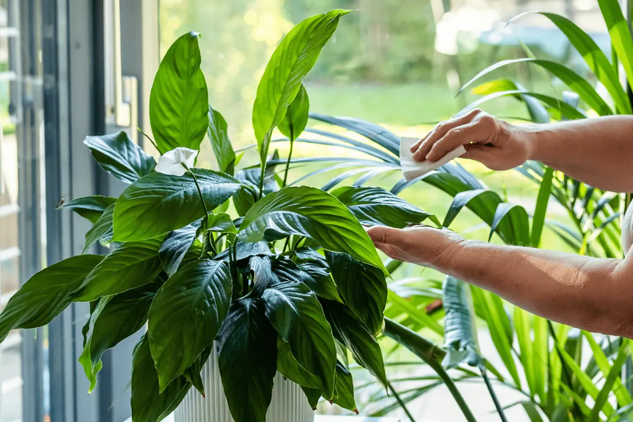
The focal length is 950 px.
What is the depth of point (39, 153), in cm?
154.1
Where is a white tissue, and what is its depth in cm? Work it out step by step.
Location: (422, 165)
Opposite edges: (400, 161), (465, 152)
Apparent size = √((465 - 400)² + (161 - 152)²) = 66 px
Physical size ≈ 8.5 cm
Distance = focal length × physical size / apparent size = 950 × 8.5 / 66 = 122.3 cm
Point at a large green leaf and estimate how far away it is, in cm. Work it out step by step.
Location: (289, 73)
Opposite edges: (261, 164), (332, 10)
Apparent size = √((332 - 261)² + (164 - 10)²) = 170 px
Physical size ≈ 20.1 cm
Distance = focal length × physical size / apparent size = 950 × 20.1 / 170 = 112.3 cm
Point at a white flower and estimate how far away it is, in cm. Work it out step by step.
Location: (176, 161)
Opposite edges: (155, 170), (197, 152)
Apparent size = √((197 - 155)² + (170 - 152)²) = 46 px
Physical size ≈ 5.1 cm
Distance = focal length × physical size / apparent size = 950 × 5.1 / 46 = 105.3 cm
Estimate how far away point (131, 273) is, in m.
1.115
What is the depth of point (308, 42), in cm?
112.2
